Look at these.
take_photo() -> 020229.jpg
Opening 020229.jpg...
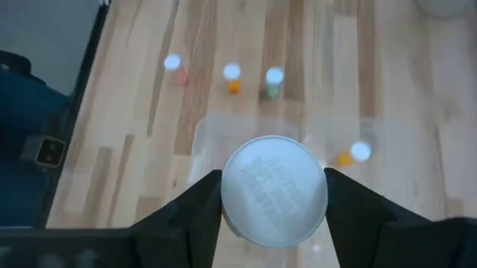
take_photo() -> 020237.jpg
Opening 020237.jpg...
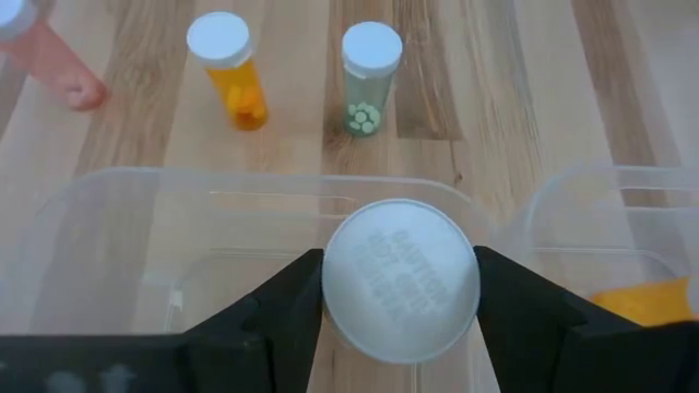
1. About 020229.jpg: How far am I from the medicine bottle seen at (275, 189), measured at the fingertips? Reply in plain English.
Around 0.6 in, I'd say.
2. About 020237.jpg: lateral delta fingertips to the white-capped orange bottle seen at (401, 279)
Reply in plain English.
Looks like 0.1 in to the right.
